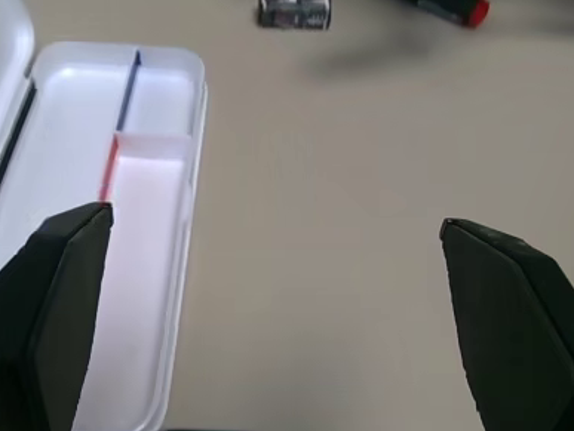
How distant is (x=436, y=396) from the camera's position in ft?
0.72

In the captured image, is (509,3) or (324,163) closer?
(324,163)

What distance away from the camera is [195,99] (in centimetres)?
29.1

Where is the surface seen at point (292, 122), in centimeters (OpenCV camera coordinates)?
(0.2, -4.6, 29.2)

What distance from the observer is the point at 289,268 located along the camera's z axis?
0.24 metres

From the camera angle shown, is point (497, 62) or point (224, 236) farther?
point (497, 62)

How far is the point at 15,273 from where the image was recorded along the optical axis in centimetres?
8.8

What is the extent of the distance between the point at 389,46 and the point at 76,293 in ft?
0.91

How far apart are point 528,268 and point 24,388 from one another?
77mm

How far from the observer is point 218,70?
1.022ft

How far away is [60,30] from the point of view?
0.32 meters

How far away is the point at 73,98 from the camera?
28.9cm

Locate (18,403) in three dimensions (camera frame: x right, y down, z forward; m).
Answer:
(-0.037, 0.026, 0.077)

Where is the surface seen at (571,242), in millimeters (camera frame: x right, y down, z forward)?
(123, 12, 265)

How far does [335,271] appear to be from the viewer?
0.793 feet

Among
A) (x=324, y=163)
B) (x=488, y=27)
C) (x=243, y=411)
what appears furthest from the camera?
(x=488, y=27)

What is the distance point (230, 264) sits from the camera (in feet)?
0.79

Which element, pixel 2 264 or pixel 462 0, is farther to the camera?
pixel 462 0

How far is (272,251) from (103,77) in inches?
5.33

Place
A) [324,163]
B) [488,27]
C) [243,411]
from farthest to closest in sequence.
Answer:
[488,27] → [324,163] → [243,411]

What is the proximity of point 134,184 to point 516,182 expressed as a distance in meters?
0.18

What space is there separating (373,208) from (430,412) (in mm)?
89

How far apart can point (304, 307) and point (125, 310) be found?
0.230 feet
